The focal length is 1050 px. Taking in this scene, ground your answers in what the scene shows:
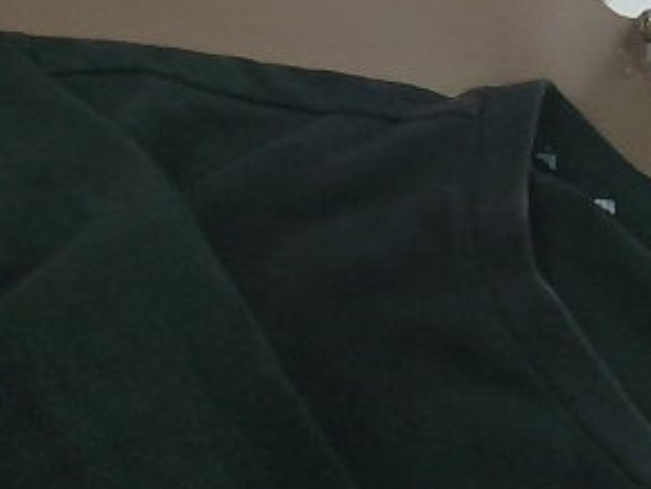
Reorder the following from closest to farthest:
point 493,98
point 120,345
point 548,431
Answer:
point 120,345 → point 548,431 → point 493,98

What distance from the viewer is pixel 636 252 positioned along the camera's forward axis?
0.902 feet

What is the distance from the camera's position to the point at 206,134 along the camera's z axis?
0.849 feet

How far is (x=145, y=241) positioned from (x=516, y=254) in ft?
0.300

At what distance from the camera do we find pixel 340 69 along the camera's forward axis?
293 mm

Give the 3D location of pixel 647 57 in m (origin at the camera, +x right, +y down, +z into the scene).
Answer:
(0.103, -0.059, 0.327)

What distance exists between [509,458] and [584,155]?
10.0cm

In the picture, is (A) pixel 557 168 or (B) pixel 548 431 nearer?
(B) pixel 548 431

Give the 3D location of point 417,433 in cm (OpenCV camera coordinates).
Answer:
(2.0, 4.2, 23.3)

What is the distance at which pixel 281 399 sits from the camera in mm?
227

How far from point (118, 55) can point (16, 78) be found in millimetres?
27

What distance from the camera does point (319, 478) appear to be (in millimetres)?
221

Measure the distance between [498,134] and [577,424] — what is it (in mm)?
81

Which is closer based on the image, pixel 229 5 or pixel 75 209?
pixel 75 209

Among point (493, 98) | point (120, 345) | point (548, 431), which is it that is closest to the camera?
point (120, 345)

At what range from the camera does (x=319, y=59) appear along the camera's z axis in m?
0.294

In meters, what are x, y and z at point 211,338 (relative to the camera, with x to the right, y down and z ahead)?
(-0.024, 0.020, 0.228)

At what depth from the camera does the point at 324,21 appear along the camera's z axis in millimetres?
303

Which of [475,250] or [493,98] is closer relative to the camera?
[475,250]

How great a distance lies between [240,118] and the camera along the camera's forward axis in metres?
0.266

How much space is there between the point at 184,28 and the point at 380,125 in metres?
0.059

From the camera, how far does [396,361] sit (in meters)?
0.241

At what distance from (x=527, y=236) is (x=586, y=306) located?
0.024 metres
